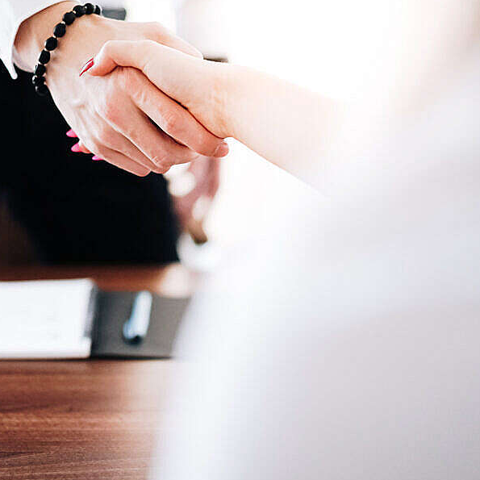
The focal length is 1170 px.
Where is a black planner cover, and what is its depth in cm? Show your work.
Pixel: (118, 318)
Edges: (93, 329), (181, 319)
Apparent size = sqrt((181 - 93)^2 + (329 - 319)^2) = 89 px
True size ≈ 9.1 cm
Depth = focal length * true size / apparent size = 1170 * 9.1 / 89 = 119.6 cm
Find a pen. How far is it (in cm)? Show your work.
Pixel: (138, 319)
Edges: (131, 343), (147, 291)
Apparent size = sqrt((147 - 131)^2 + (343 - 291)^2) = 54 px
True size ≈ 5.5 cm
Depth = focal length * true size / apparent size = 1170 * 5.5 / 54 = 119.2 cm
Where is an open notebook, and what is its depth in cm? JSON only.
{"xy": [12, 319], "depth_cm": 120.5}
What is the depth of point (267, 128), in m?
1.044
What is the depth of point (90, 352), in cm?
113.0
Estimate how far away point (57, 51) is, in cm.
114.9
